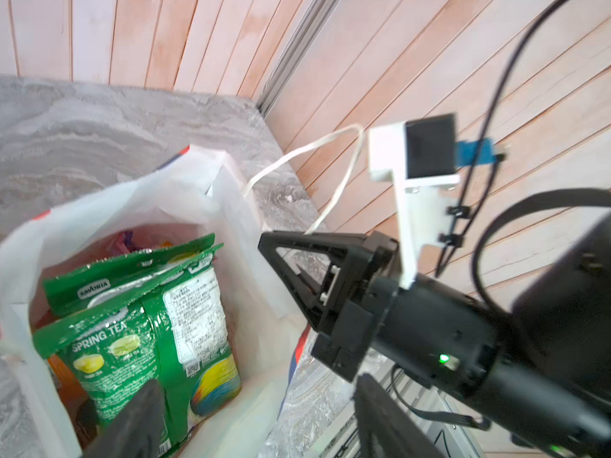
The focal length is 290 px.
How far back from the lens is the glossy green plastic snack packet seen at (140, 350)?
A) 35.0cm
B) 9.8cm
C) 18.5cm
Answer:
C
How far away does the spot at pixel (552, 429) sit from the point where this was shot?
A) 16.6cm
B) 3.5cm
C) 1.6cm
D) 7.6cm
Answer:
A
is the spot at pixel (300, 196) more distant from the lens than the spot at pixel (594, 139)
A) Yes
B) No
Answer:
A
